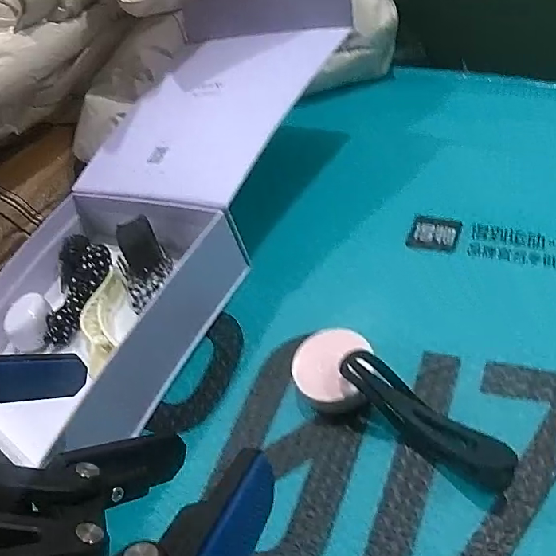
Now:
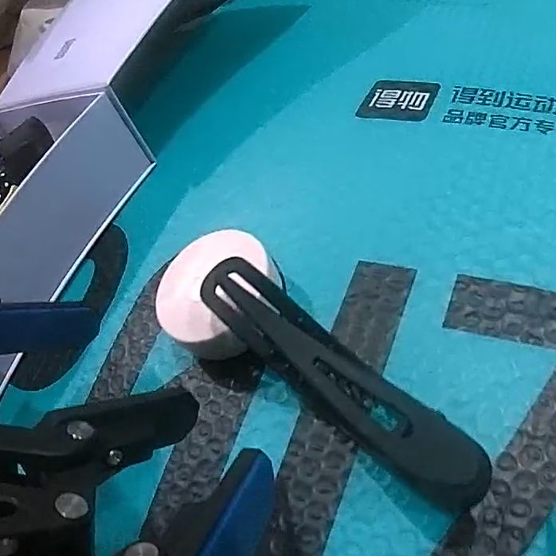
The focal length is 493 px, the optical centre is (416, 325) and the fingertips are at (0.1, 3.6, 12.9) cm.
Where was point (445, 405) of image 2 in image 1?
[488, 433]
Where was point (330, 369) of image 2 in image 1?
[421, 415]
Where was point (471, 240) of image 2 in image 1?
[492, 339]
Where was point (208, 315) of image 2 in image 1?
[340, 384]
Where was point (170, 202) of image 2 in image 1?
[271, 302]
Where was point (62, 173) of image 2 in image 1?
[193, 274]
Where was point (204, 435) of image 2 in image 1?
[333, 461]
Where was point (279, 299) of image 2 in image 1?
[389, 375]
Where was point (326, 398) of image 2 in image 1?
[423, 432]
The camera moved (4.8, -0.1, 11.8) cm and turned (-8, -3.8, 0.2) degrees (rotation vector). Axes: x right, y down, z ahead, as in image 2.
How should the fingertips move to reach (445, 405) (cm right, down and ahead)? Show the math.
Same point in image 1: (488, 433)
Lens distortion: small
Corrected for the turn = (488, 433) rotated by (8, 3.8, -0.2) degrees = (520, 363)
Disparity in x = 520 - 445 = 75 px
Pixels from centre = 520 - 416 = 104 px
Depth = (focal length × move right - pixels from centre × move ahead) / disparity = (493 × 4.8 - 104 × 11.8) / 75 = (2366.4 - 1227.2) / 75 = 1139.2 / 75 = 15.2 cm
Right of the camera = (x - centre x) × depth / focal length = (445 - 416) × 15.2 / 493 = 0.9 cm
Down from the camera = (y - centre y) × depth / focal length = (405 - 325) × 15.2 / 493 = 2.5 cm
Offset = (right, down, depth) - fingertips = (0.9, 2.5, 15.2) - (0.1, 3.6, 12.9) = (0.8, -1.1, 2.3) cm
Would the fingertips close on that exact spot? no
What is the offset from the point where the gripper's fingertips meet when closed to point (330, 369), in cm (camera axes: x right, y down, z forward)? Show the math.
Same point in image 1: (421, 415)
Lens distortion: small
Corrected for the turn = (421, 415) rotated by (8, 3.8, -0.2) degrees = (454, 345)
Disparity in x = 454 - 330 = 124 px
Pixels from centre = 454 - 416 = 38 px
Depth = (focal length × move right - pixels from centre × move ahead) / disparity = (493 × 4.8 - 38 × 11.8) / 124 = (2366.4 - 448.4) / 124 = 1918 / 124 = 15.5 cm
Right of the camera = (x - centre x) × depth / focal length = (330 - 416) × 15.5 / 493 = -2.7 cm
Down from the camera = (y - centre y) × depth / focal length = (369 - 325) × 15.5 / 493 = 1.4 cm
Offset = (right, down, depth) - fingertips = (-2.7, 1.4, 15.5) - (0.1, 3.6, 12.9) = (-2.8, -2.2, 2.6) cm
Would the fingertips close on that exact spot? no
